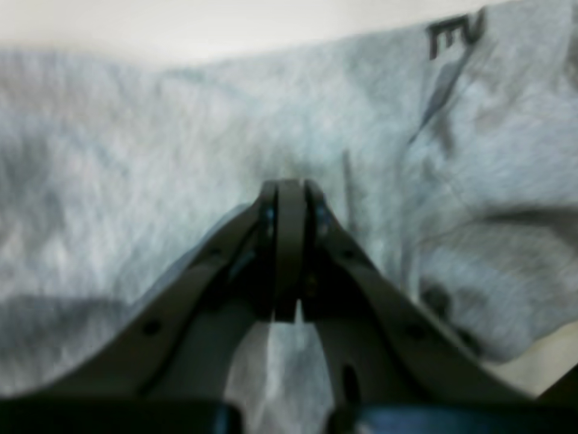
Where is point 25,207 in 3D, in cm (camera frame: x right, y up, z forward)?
(-9.0, 0.3, 11.1)

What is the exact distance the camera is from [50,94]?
4.58 inches

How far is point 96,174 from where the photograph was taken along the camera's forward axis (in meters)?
0.120

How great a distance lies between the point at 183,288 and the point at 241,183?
0.073m

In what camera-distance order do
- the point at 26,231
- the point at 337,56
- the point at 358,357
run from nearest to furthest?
the point at 358,357, the point at 26,231, the point at 337,56

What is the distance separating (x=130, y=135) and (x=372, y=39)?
124 mm

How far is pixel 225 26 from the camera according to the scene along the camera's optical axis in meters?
0.139

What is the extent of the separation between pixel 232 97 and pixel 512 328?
0.624 ft

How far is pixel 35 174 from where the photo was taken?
0.113 m

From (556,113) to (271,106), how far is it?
167mm

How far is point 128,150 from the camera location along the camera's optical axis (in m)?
0.125

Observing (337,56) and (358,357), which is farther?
(337,56)

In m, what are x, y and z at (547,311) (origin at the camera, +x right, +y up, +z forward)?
(0.156, -0.057, 0.194)

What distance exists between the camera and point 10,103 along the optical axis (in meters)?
0.112

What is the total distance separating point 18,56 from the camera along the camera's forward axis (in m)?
0.113

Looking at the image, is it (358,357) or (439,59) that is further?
(439,59)

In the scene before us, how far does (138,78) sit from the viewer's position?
0.127m

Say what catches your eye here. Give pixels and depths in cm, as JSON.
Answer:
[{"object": "rumpled grey T-shirt", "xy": [140, 180], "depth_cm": 12.5}]
